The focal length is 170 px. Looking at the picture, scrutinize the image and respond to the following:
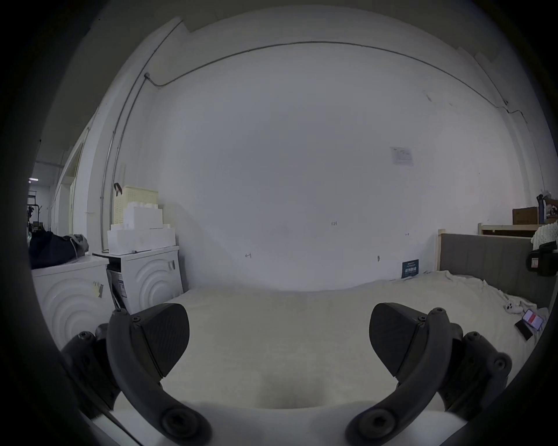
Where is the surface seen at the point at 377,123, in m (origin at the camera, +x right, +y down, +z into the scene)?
(0.840, -0.857, 1.078)

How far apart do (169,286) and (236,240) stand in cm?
66.2

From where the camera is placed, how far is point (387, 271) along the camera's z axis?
106.2cm

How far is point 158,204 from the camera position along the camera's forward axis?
137.7 cm

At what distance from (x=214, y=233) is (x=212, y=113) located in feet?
3.79

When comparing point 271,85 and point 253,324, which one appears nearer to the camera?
point 253,324

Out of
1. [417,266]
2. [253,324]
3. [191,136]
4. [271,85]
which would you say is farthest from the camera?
[191,136]

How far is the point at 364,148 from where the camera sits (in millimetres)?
1101

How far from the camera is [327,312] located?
2.436 feet

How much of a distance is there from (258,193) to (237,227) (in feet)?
1.00

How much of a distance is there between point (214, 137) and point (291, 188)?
850 mm

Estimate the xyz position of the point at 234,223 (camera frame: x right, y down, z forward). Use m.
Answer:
(-0.346, 0.000, 1.244)

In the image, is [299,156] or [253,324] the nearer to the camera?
[253,324]

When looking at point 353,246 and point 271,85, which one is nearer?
point 353,246

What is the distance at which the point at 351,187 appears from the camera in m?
1.12

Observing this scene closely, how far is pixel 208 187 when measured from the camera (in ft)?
4.21

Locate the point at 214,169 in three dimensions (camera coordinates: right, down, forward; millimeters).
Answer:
(-546, -456, 1274)

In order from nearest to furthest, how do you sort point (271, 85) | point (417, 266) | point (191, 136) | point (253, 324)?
point (253, 324)
point (417, 266)
point (271, 85)
point (191, 136)

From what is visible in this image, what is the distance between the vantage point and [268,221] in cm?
120.3

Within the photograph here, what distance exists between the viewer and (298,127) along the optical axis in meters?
1.17

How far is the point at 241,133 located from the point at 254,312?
4.379 ft

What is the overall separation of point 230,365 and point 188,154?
1.62m

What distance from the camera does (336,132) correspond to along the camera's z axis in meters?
1.13
